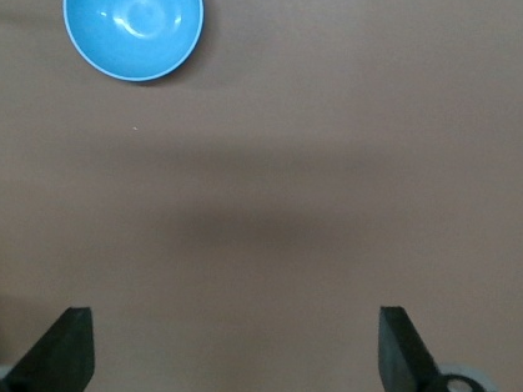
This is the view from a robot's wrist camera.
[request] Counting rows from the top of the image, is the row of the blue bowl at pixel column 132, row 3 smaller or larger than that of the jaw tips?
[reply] smaller
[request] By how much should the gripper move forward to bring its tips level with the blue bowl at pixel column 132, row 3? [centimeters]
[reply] 35.3
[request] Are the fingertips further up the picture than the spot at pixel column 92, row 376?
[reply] yes
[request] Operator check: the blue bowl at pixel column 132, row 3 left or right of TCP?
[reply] left
